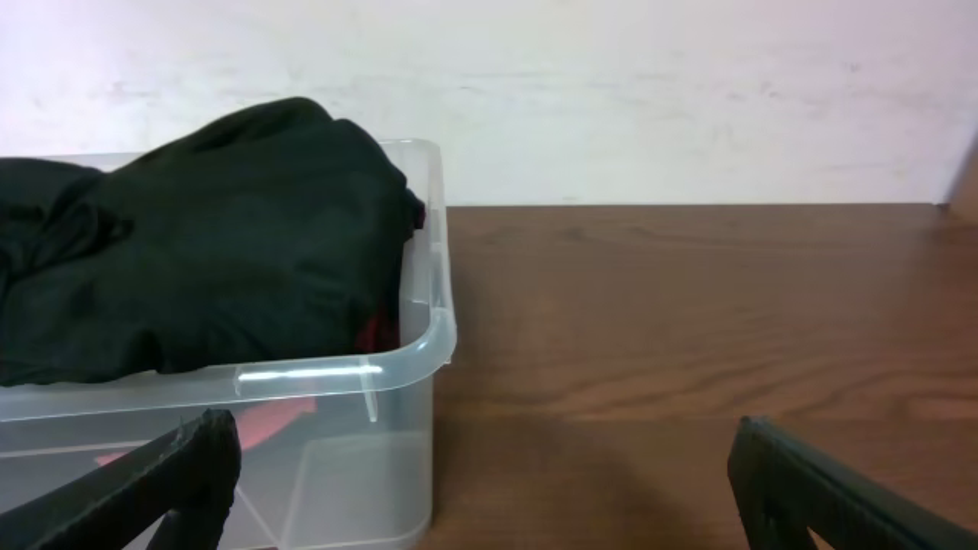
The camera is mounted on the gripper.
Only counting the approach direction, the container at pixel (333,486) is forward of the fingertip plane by 9.0 cm.
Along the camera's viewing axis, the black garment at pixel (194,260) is 21.9 cm out.
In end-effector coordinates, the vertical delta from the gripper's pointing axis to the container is 10.8 cm down.
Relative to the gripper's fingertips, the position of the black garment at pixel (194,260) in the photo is higher.
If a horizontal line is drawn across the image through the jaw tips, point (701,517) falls below it.
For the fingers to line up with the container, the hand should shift 6.8 cm to the left.
